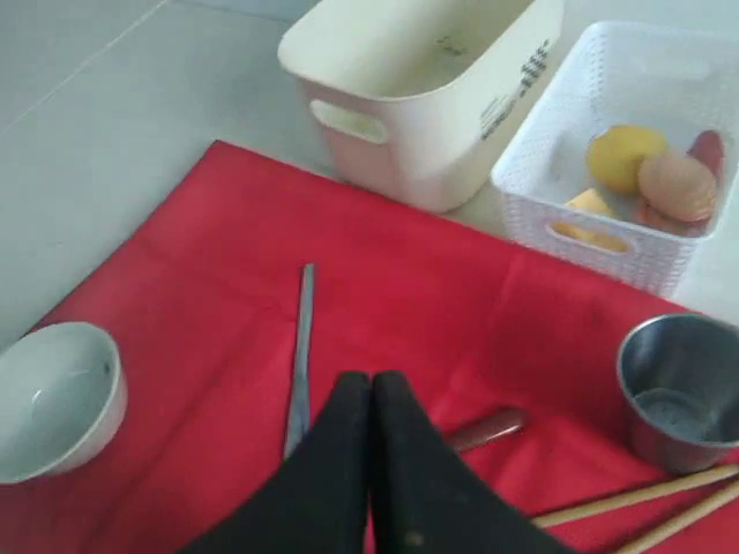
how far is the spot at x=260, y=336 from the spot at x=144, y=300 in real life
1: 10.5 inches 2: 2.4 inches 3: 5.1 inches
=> 3
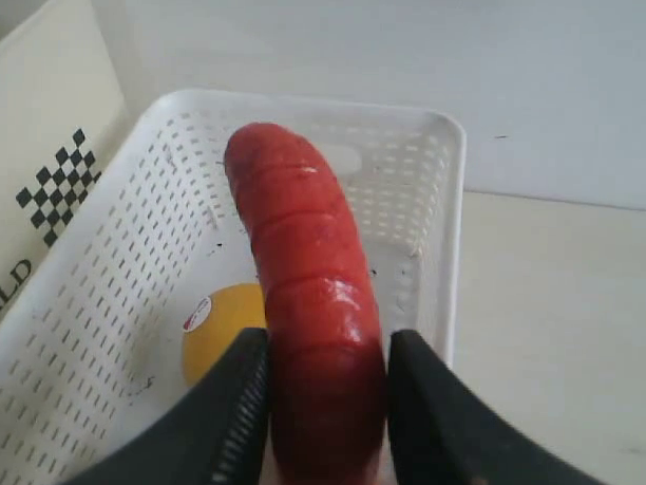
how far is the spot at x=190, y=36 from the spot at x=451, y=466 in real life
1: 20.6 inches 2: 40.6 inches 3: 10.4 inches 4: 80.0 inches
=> 3
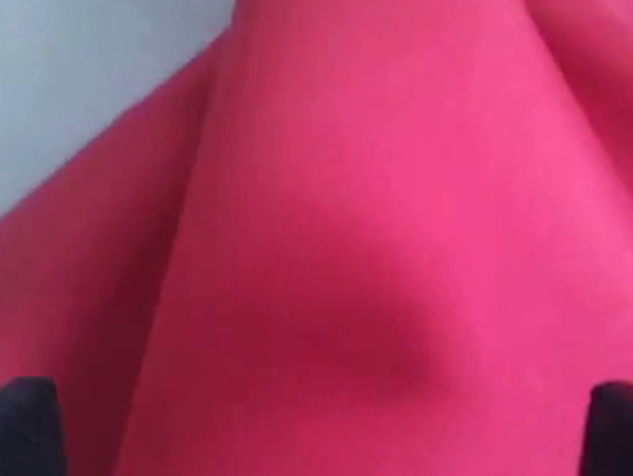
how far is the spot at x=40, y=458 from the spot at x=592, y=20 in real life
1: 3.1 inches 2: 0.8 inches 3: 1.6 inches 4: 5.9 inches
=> 4
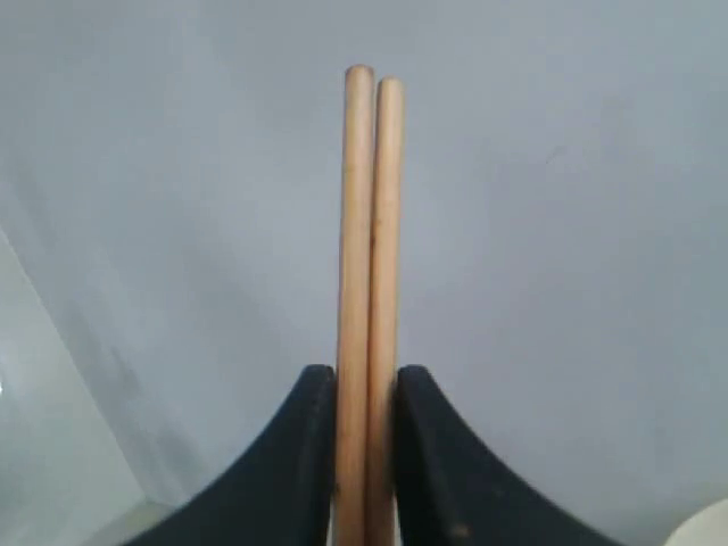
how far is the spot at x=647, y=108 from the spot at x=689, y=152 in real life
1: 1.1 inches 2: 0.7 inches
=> 1
